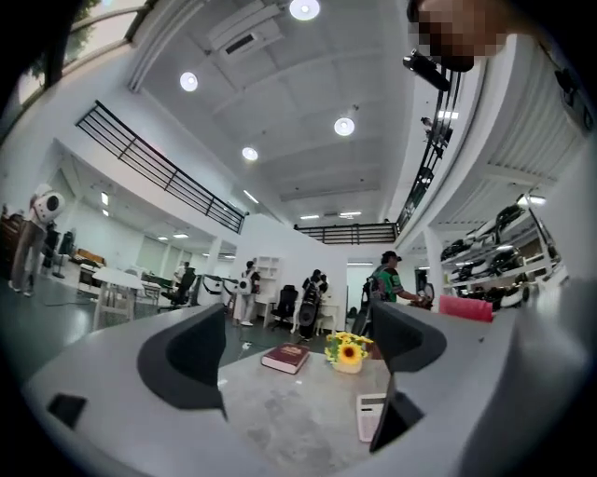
camera to pixel (242,296) distance pls
Reply in plain English.
Pixel (242,296) lies at roughly 3.26 metres from the camera.

Between pixel (238,114) and pixel (417,331), what's the distance? Reply in plain English.
Taking depth into account, pixel (238,114) and pixel (417,331) are 5.44 metres apart.

Pixel (354,247) closer than pixel (297,274)? Yes or no?
No

Need depth of pixel (240,330) from the camera. Reply in plain English.
Pixel (240,330) has a depth from the camera of 2.61 metres.

From the camera, how far is pixel (339,285)? Reply in plain English.
Pixel (339,285) lies at roughly 3.48 metres from the camera.

Checking: how far is pixel (238,114) from my camera right now? Reply in plain English.
The z-distance from the camera to pixel (238,114) is 3.32 metres.

0.1 metres — is pixel (417,331) closer than that to the camera? Yes or no?
Yes

